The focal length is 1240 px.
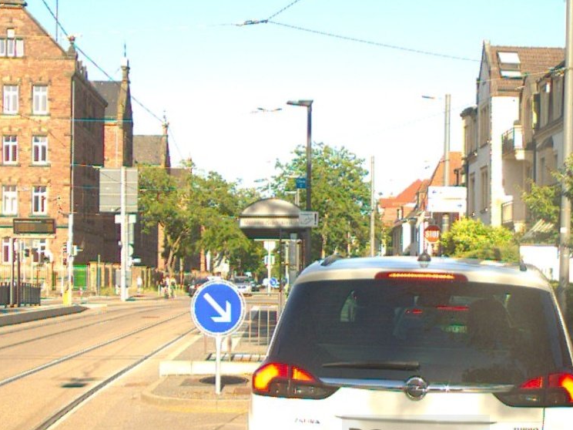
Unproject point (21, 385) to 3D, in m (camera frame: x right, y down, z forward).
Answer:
(-3.77, 2.31, 17.89)

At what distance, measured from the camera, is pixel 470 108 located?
75.0 meters

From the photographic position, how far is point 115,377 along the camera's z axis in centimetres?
1970

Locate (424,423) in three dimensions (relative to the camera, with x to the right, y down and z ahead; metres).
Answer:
(0.65, 0.93, 5.78)

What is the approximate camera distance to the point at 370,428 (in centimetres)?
586

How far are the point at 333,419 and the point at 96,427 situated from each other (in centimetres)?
741

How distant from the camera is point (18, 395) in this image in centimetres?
1623

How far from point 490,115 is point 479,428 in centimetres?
6268

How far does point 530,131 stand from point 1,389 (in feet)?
170

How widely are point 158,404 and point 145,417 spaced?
115cm

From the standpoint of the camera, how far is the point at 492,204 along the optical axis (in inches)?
2623

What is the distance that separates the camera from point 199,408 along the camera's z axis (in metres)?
14.6

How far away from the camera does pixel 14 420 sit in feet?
43.9

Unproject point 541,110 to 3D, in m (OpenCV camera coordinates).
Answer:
(12.86, -5.02, 62.43)

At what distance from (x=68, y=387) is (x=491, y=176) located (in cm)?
5140

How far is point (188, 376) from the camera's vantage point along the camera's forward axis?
17417mm

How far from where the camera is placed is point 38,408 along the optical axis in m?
14.7
